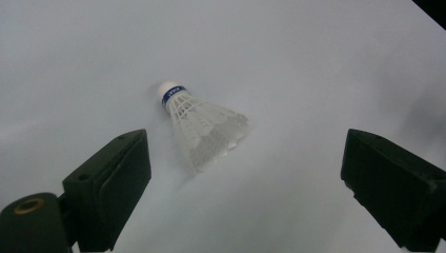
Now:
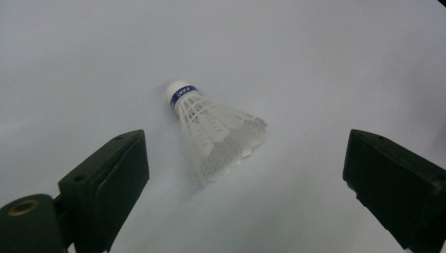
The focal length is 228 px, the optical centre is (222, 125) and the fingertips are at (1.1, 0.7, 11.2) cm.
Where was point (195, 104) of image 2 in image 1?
[184, 103]
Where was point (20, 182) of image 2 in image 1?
[25, 179]
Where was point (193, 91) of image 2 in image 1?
[182, 91]
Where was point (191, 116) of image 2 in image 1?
[181, 113]
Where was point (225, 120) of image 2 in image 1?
[210, 117]
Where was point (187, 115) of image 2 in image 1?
[177, 112]
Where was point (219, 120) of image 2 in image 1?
[205, 117]
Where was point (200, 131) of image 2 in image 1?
[189, 126]
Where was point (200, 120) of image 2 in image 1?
[189, 117]
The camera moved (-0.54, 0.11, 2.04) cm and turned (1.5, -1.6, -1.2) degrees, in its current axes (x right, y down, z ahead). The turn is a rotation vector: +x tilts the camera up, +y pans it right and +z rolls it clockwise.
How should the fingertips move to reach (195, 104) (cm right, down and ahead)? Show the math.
In image 1: (184, 103)
Lens distortion: small
Corrected for the turn = (184, 103) rotated by (-1.5, 1.6, 1.2) degrees = (191, 108)
Shift in x = 191 - 195 = -4 px, too small to triangulate
Estimated depth ~ 16.2 cm
Right of the camera = (x - centre x) * depth / focal length = (195 - 222) * 16.2 / 228 = -1.9 cm
Down from the camera = (y - centre y) * depth / focal length = (104 - 125) * 16.2 / 228 = -1.5 cm
From the fingertips = (right, down, depth) - fingertips = (-1.9, -1.5, 16.2) - (1.1, 0.7, 11.2) = (-3.0, -2.2, 5.0) cm
Is that point where the fingertips would close? no
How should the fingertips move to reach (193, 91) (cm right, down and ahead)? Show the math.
In image 1: (182, 91)
Lens distortion: small
Corrected for the turn = (182, 91) rotated by (-1.5, 1.6, 1.2) degrees = (189, 96)
Shift in y = 96 - 91 = 5 px, too small to triangulate
Estimated depth ~ 17.2 cm
Right of the camera = (x - centre x) * depth / focal length = (193 - 222) * 17.2 / 228 = -2.2 cm
Down from the camera = (y - centre y) * depth / focal length = (91 - 125) * 17.2 / 228 = -2.6 cm
From the fingertips = (right, down, depth) - fingertips = (-2.2, -2.6, 17.2) - (1.1, 0.7, 11.2) = (-3.3, -3.3, 6.0) cm
Is that point where the fingertips would close? no
